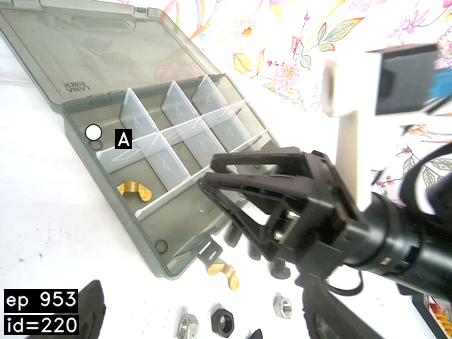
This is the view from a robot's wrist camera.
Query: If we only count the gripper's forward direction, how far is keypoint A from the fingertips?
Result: Depth-wise, along the approach, keypoint A lies in front of the fingers by 19.1 centimeters.
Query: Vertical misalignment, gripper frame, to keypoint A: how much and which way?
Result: In the wrist camera image, the vertical offset of keypoint A from the gripper's pointing line is 1.9 centimeters up.
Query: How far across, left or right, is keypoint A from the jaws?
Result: The lateral move that lines the hand up with keypoint A is 13.6 centimeters left.
